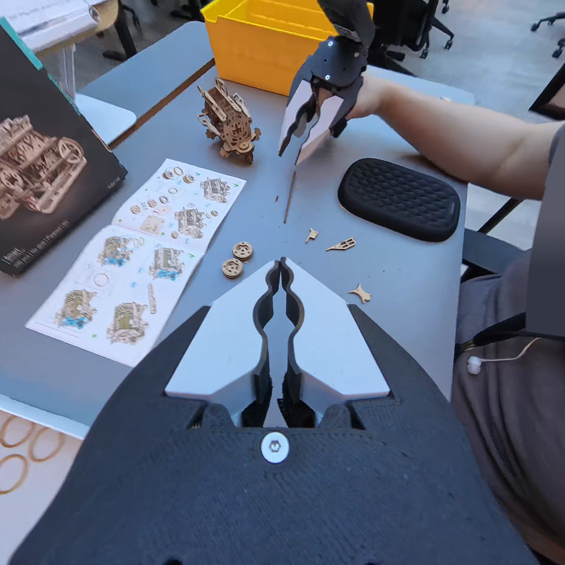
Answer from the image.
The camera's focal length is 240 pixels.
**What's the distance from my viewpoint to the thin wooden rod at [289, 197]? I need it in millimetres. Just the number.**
372

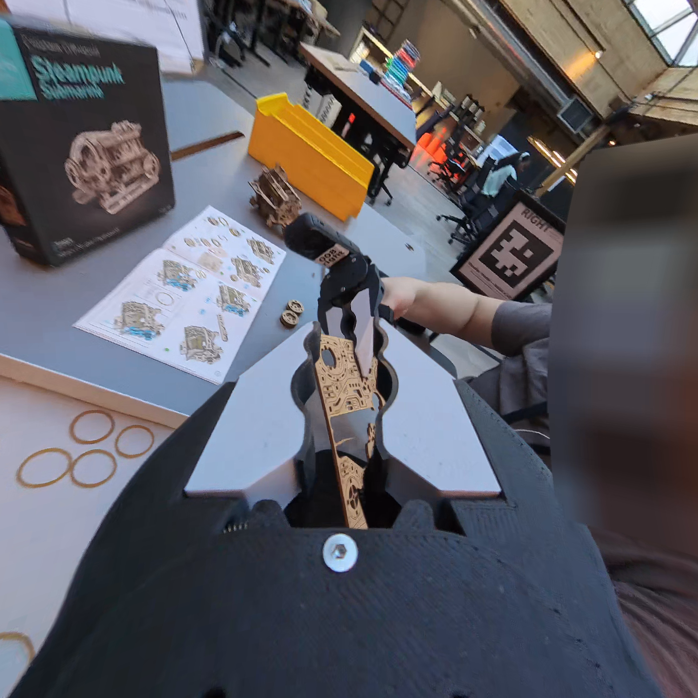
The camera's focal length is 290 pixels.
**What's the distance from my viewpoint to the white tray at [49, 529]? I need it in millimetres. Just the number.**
199

